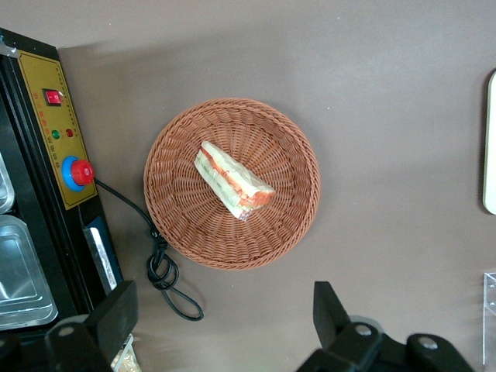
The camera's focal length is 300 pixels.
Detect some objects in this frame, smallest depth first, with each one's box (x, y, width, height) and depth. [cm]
- wrapped sandwich: [195, 141, 80, 80], 42.9 cm
- clear plastic container: [0, 153, 15, 61], 43.3 cm
- clear plastic container: [0, 215, 57, 115], 48.7 cm
- round wicker basket: [144, 98, 176, 172], 55.4 cm

